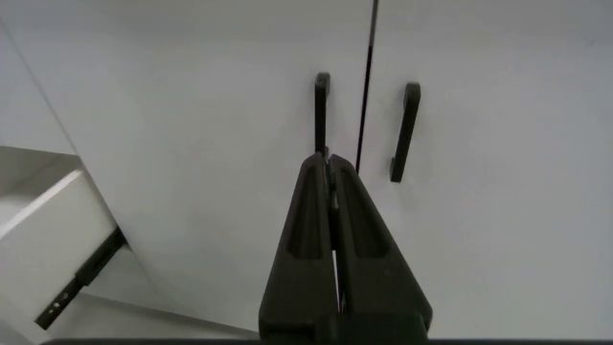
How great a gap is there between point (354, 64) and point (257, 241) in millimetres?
294

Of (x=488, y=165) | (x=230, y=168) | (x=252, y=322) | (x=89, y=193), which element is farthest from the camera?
(x=252, y=322)

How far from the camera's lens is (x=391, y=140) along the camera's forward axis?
1.037ft

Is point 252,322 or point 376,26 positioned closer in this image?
point 376,26

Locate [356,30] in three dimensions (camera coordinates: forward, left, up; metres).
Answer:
(0.258, -0.045, 0.120)

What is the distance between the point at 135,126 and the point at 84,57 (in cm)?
8.7

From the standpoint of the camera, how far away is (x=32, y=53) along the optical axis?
341 mm

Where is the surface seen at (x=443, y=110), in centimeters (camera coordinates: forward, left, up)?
(28.6, -13.1, 5.8)

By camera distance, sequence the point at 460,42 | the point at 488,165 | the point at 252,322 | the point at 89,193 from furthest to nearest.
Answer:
the point at 252,322, the point at 89,193, the point at 488,165, the point at 460,42

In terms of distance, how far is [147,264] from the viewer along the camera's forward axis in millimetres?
584

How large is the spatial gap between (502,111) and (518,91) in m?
0.021

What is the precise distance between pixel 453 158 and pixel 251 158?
22.1cm

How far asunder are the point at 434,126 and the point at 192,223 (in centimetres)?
36.3

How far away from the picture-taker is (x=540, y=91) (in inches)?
10.19

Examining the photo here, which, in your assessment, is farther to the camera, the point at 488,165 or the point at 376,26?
the point at 488,165

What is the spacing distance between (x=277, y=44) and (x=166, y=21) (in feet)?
0.350

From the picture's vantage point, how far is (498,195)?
1.086 feet

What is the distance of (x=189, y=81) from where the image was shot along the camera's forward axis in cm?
32.0

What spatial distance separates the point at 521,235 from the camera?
35.7 centimetres

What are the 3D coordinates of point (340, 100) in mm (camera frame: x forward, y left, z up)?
(299, -36, 70)

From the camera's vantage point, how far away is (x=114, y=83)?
34.1 cm

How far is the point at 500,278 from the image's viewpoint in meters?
0.406

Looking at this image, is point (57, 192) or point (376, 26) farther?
point (57, 192)
